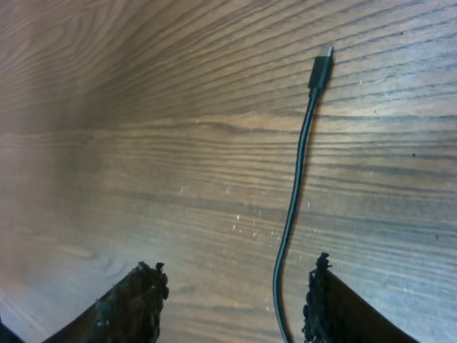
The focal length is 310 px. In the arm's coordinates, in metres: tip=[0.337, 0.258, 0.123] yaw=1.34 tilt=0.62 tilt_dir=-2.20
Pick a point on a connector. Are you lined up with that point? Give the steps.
Connector: pixel (323, 62)
Where the gripper would land, going straight down: (349, 190)
Gap right in the image ≈ -0.020 m
Gap up in the image ≈ 0.081 m
Image right, in the arm's axes = (cos(yaw), sin(yaw)) = (cos(1.34), sin(1.34)) = (0.229, 0.973)
Image up, in the arm's axes = (-sin(yaw), cos(yaw)) = (-0.973, 0.229)
Move = gap right × image right + gap up × image up = -0.020 × (0.229, 0.973) + 0.081 × (-0.973, 0.229) = (-0.083, -0.001) m
Target = tip + move = (0.337, 0.258) + (-0.083, -0.001) = (0.254, 0.257) m
Length of the move = √((-0.083)² + (-0.001)²) = 0.083 m
Lined up (within 0.02 m)? 0.083 ≥ 0.02, so no
